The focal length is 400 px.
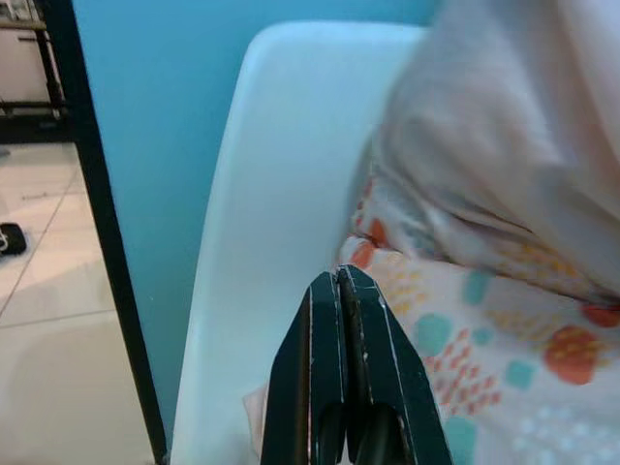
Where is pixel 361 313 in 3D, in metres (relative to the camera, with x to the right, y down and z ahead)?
(0.010, 0.017, 0.080)

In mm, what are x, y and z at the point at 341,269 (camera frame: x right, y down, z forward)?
(7, 10, 98)

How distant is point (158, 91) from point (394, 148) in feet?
0.85

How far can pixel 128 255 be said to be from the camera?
1.627ft

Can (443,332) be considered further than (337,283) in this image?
Yes

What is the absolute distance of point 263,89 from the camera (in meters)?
0.41

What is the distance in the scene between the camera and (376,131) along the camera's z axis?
0.45 m

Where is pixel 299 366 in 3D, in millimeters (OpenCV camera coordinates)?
(-2, 25, 73)

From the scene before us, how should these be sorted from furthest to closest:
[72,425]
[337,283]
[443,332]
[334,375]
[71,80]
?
1. [72,425]
2. [71,80]
3. [443,332]
4. [337,283]
5. [334,375]

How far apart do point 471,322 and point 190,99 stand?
1.184 ft

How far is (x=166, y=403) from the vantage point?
25.66 inches

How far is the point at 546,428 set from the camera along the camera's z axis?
23.0cm

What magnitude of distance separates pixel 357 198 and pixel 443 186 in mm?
139

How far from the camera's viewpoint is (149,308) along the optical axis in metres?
0.54

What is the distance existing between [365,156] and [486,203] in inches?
6.89

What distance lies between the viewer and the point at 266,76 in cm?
41.1

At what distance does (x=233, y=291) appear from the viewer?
0.45 meters

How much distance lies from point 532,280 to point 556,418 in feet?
0.36

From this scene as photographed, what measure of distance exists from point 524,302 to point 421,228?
0.363 feet

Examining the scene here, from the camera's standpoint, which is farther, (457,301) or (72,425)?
(72,425)

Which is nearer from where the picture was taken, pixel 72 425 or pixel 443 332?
pixel 443 332

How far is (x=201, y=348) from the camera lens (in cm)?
42.3

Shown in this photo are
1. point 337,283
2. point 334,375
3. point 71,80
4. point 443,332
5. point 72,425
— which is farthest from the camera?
point 72,425
